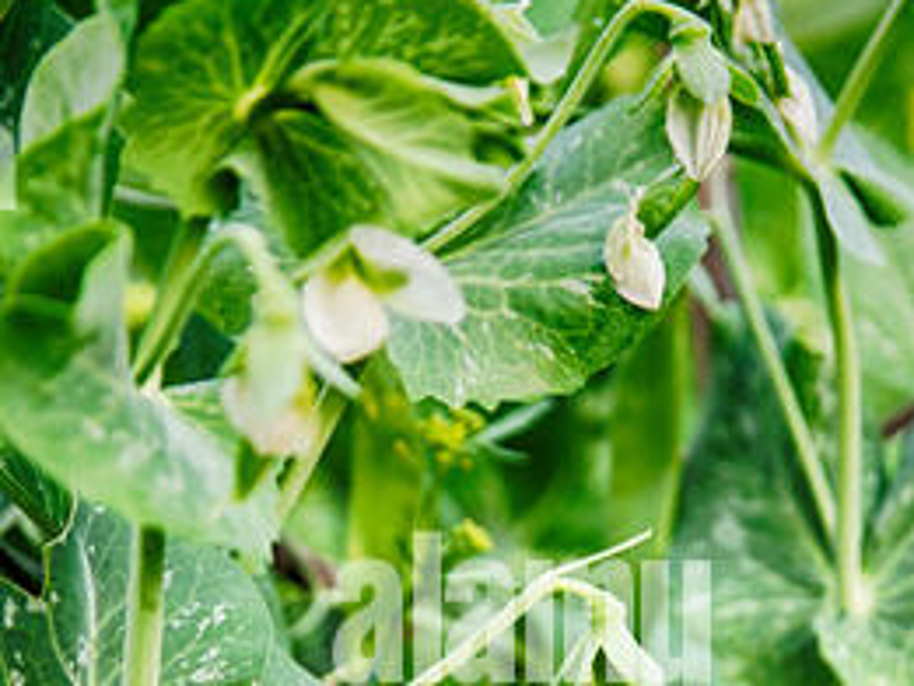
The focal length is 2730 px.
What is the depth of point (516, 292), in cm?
47.0
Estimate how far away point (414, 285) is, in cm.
39.1
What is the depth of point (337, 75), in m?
0.390
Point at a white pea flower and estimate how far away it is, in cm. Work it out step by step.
Location: (376, 292)
Endpoints: (306, 320), (446, 271)
Apparent size = √((446 - 306)² + (320 - 271)²) = 148 px
Real size ≈ 2.1 cm
Depth = focal length · real size / apparent size = 2730 · 2.1 / 148 = 38.7 cm
